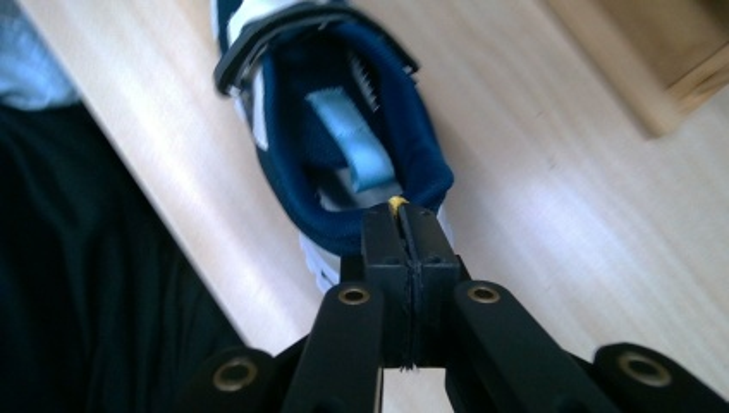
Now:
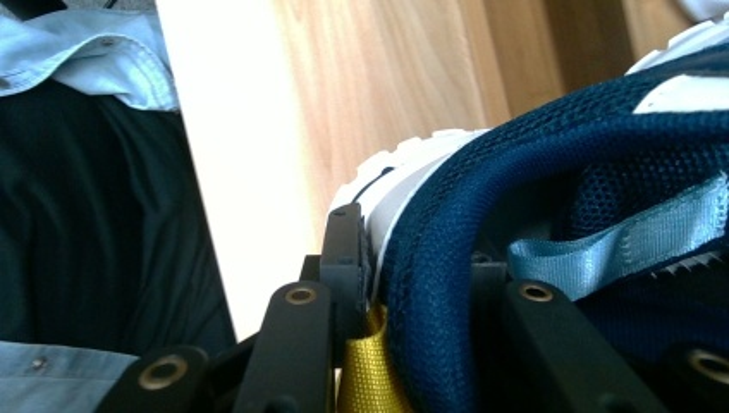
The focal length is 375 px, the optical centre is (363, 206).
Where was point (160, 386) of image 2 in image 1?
on the gripper
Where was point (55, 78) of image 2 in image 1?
out of view
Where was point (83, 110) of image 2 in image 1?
out of view
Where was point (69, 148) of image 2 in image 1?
out of view
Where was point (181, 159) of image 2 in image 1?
[98, 146]
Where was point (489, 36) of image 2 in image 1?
out of view
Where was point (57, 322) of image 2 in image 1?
out of view
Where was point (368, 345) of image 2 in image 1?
moved
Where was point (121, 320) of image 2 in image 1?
[76, 390]
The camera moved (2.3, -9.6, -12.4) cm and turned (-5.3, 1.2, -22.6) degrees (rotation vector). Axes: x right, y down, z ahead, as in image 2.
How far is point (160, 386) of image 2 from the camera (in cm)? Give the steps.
Match in image 1: it moves with the camera, so can't triangulate
Depth by eye ~ 5.4 cm
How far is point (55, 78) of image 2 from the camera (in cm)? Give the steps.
Match in image 1: out of view, so can't triangulate
Depth by eye ~ 34.4 cm
